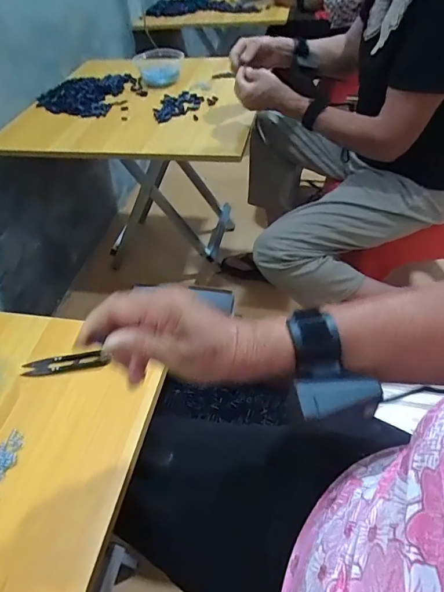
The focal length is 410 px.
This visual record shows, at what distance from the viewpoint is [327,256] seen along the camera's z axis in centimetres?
87.1

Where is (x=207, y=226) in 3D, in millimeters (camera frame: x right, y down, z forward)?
(-58, -276, 1628)

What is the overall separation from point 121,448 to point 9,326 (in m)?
0.232

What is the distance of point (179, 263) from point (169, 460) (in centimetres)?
117.6

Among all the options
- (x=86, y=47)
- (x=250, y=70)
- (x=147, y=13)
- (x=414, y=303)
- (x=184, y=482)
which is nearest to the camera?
(x=414, y=303)

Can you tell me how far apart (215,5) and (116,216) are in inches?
35.32

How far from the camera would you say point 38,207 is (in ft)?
3.740

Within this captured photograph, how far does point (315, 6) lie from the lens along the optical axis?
1.400 m

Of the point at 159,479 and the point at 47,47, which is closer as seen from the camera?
the point at 159,479

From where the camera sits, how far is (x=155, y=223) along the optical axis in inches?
59.83

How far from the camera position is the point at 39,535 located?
358 millimetres

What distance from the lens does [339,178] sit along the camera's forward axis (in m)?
1.025

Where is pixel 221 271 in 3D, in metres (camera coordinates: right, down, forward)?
(-0.001, -0.077, 1.291)

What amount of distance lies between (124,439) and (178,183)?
120.9cm

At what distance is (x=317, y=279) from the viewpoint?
88.2 centimetres

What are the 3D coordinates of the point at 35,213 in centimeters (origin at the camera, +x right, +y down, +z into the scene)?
(-51.5, -22.7, 113.5)

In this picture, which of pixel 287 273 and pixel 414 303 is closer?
pixel 414 303

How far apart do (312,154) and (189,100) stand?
12.99 inches

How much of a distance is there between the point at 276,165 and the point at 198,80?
0.294 m

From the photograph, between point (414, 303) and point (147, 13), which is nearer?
point (414, 303)

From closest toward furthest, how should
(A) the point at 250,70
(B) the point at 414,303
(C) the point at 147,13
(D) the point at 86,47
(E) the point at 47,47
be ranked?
(B) the point at 414,303
(A) the point at 250,70
(E) the point at 47,47
(D) the point at 86,47
(C) the point at 147,13

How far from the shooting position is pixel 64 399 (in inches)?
17.21

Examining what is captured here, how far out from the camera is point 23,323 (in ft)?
1.709
